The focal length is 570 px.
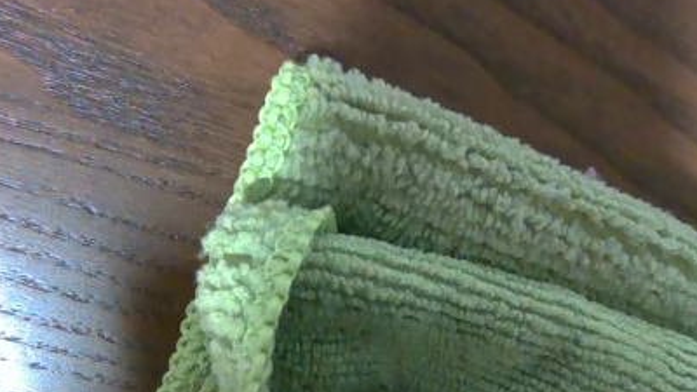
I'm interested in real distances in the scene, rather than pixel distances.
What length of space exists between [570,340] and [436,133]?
1.59 inches

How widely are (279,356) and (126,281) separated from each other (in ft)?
0.086

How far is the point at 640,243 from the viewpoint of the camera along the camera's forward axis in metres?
0.092

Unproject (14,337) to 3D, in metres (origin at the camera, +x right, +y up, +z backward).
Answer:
(-0.048, -0.021, -0.083)

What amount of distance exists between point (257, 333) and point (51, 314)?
35 mm

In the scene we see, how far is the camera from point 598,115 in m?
0.102

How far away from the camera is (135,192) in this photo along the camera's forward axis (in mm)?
85

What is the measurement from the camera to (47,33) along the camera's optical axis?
81 mm

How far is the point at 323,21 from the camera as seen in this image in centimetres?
9.0

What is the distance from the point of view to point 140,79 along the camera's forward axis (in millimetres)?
84

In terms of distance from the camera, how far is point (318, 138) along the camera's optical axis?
0.269 ft

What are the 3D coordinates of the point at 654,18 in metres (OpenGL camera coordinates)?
(0.056, 0.033, -0.103)

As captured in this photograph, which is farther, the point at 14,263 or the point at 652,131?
the point at 652,131

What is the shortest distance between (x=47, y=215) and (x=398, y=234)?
51 millimetres

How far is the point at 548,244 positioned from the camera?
9.0 centimetres

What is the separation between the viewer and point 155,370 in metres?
0.088

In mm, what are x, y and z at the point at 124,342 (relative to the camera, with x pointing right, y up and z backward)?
(-34, -22, -86)

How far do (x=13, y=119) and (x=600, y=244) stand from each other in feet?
0.297

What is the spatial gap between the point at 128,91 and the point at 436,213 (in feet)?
0.159

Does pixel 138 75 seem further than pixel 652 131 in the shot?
No
